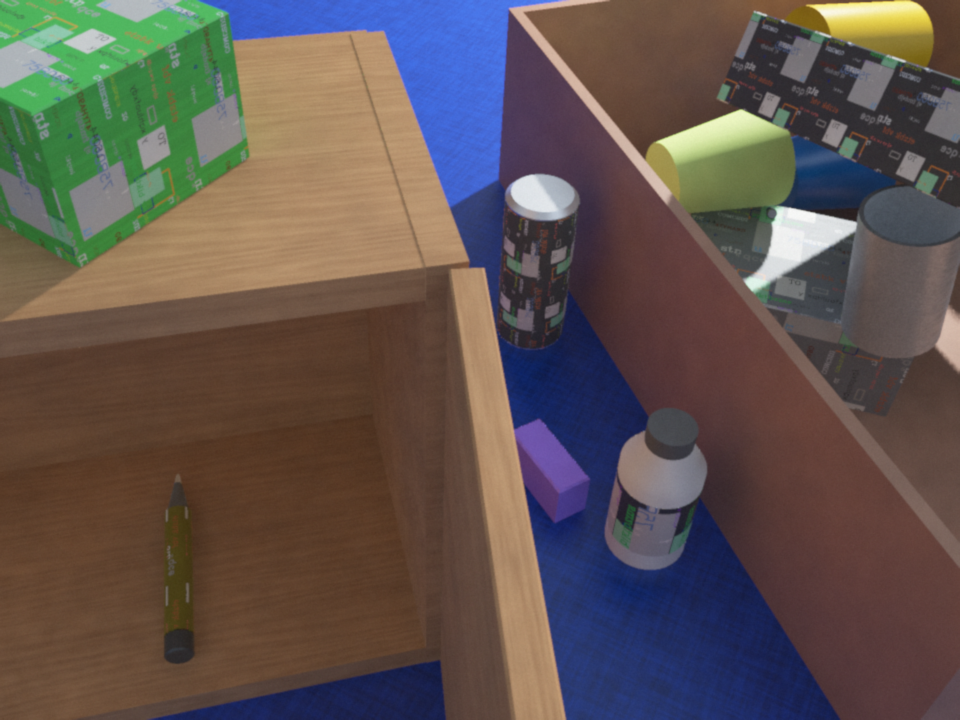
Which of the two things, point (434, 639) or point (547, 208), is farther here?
point (547, 208)

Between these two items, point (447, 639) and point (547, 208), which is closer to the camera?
point (447, 639)

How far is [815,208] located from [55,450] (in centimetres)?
65.6

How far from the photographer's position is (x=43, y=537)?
63.5 cm

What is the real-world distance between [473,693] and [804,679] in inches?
12.14

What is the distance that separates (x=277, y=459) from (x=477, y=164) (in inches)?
16.06

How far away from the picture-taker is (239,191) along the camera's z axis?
0.417 meters

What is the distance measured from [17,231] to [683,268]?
0.403 metres

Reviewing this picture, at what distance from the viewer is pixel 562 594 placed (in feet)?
2.099

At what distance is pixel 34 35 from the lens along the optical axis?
0.368 meters

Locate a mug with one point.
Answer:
(901, 274)

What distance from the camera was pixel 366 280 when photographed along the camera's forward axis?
0.385m

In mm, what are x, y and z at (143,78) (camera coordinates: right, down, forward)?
(-122, -102, 365)

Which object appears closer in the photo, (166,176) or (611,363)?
(166,176)

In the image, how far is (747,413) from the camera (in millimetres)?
612

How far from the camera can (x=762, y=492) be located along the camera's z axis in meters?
0.616

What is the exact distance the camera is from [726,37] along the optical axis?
0.925m

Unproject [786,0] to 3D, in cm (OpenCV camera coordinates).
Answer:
(27.9, -32.7, 92.0)

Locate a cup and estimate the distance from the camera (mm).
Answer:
[726, 164], 748 mm
